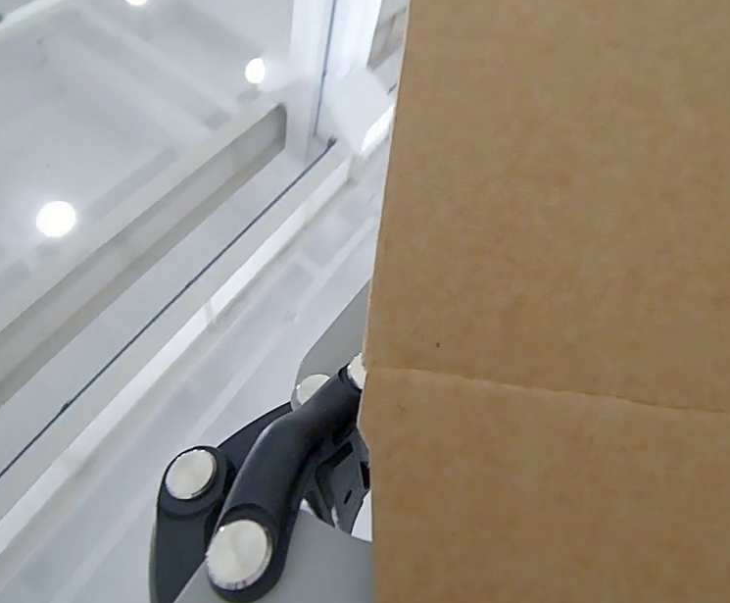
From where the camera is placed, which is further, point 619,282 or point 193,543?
point 193,543

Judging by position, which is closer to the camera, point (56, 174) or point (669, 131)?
point (669, 131)

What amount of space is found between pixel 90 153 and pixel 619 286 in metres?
3.95

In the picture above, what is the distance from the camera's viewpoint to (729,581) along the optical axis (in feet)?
0.14

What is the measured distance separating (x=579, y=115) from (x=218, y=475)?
78mm

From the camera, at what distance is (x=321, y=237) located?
3.99 meters

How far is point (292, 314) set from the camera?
380.9cm

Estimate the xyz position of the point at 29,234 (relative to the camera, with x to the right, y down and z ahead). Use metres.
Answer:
(-2.099, -0.419, 3.138)

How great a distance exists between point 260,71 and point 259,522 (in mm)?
4284

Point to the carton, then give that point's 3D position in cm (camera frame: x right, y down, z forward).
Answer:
(654, 338), at (3.2, 0.5, 5.0)

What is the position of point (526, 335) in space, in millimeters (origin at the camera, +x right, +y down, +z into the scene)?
(18, 4, 54)

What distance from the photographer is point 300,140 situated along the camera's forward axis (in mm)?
3943

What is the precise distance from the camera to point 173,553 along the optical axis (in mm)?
75

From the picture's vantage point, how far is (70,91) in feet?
11.27

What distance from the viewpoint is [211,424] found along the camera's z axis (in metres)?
3.62

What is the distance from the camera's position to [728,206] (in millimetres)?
50

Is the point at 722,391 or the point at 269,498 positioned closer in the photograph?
the point at 722,391
